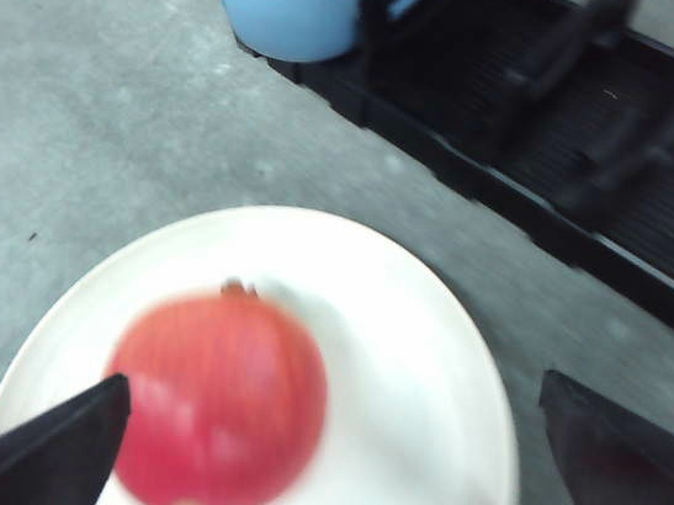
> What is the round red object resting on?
The round red object is resting on a white plate.
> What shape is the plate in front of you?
Round
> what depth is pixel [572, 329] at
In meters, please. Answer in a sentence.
It's 0.23 m away.
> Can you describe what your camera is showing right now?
A red, pomegranate-like fruit sits on a white plate on a grey surface, with a black rack and part of a light blue object behind it and dark gripper fingertips at the sides.
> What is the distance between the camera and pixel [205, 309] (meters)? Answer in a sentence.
Pixel [205, 309] sits about 0.19 m away.
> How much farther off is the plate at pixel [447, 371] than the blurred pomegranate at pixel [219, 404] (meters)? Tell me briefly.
Roughly 0.05 m.
